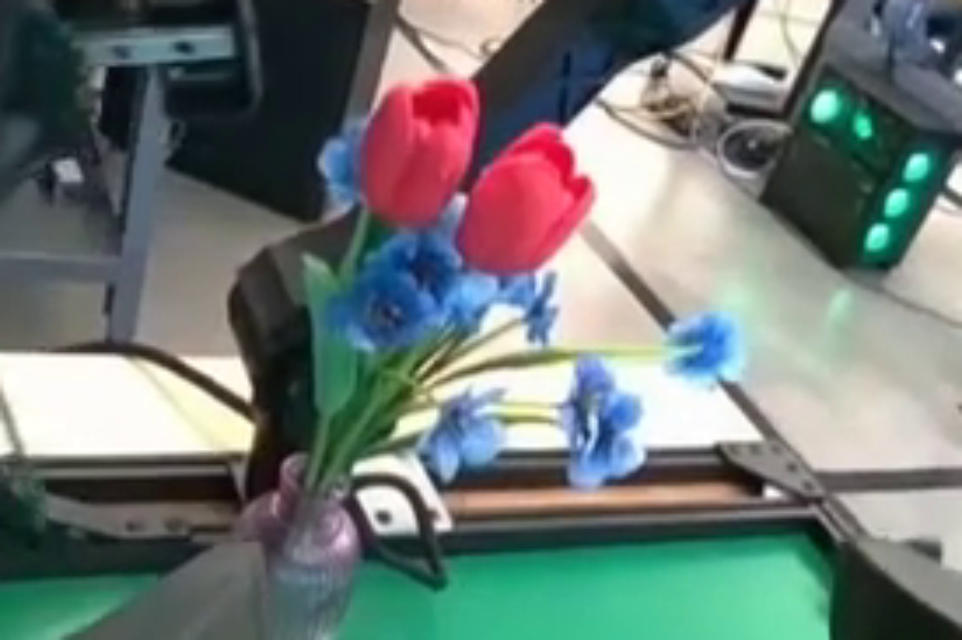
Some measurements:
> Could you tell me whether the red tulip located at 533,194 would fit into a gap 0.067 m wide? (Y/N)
Y
